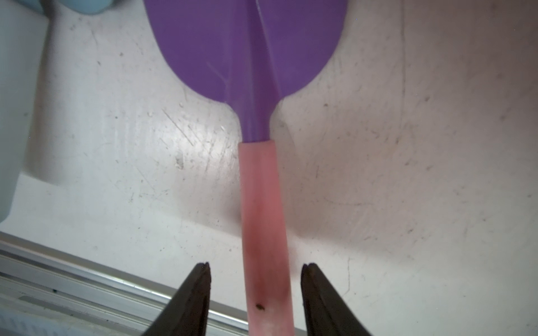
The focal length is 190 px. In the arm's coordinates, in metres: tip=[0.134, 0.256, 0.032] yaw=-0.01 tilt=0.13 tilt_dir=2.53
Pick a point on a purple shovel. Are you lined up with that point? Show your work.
Purple shovel: at (245, 50)
Going straight down, the gripper lands at: (261, 275)
Error right in the picture ≈ -0.009 m
Error up in the picture ≈ 0.095 m
Picture right, in the arm's axes = (cos(yaw), sin(yaw)) = (cos(-0.01), sin(-0.01)) = (1.000, -0.010)
Picture up, in the arm's axes = (-sin(yaw), cos(yaw)) = (0.010, 1.000)
Move = error right × picture right + error up × picture up = -0.009 × (1.000, -0.010) + 0.095 × (0.010, 1.000) = (-0.008, 0.095) m
New position = tip + move = (0.134, 0.256) + (-0.008, 0.095) = (0.126, 0.351) m
Length of the move = √((-0.008)² + 0.095²) = 0.095 m
Lined up (within 0.02 m)? 0.095 ≥ 0.02, so no
